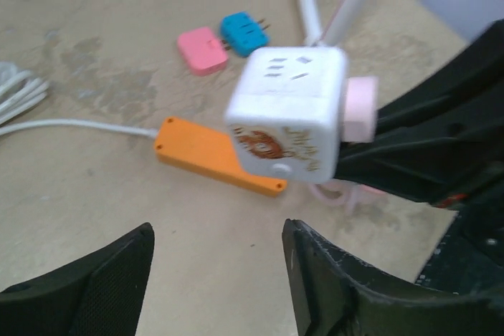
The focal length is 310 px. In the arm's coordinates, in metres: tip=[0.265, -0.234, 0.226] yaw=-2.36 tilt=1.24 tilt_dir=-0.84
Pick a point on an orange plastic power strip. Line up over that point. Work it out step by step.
Orange plastic power strip: at (193, 147)
Going straight down, the gripper lands at: (201, 268)
Gap right in the image ~ -0.017 m
Gap up in the image ~ 0.131 m
Image right, in the arm's axes = (cos(yaw), sin(yaw)) = (cos(-2.36), sin(-2.36)) = (-0.710, -0.704)
Image up, in the arm's axes = (-sin(yaw), cos(yaw)) = (0.704, -0.710)
Move = gap right * image right + gap up * image up = -0.017 * (-0.710, -0.704) + 0.131 * (0.704, -0.710) = (0.104, -0.081) m
New position = tip + move = (0.265, -0.234) + (0.104, -0.081) = (0.369, -0.315) m
Distance to move = sqrt(0.104**2 + (-0.081)**2) = 0.132 m
Lined up already (within 0.02 m)? 0.132 >= 0.02, so no
